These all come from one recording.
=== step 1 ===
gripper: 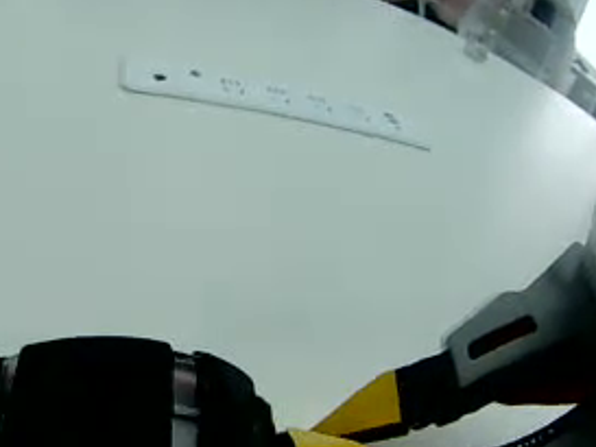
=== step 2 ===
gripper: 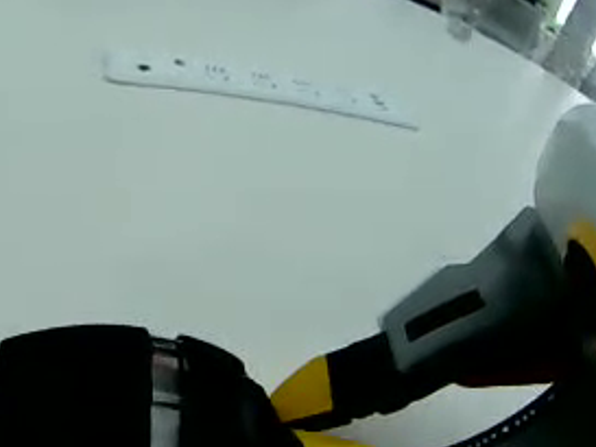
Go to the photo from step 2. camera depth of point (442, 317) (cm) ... 14.3
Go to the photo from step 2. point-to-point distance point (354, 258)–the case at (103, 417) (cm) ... 20.9
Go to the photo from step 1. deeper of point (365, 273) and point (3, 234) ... point (365, 273)
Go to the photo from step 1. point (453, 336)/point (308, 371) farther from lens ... point (308, 371)
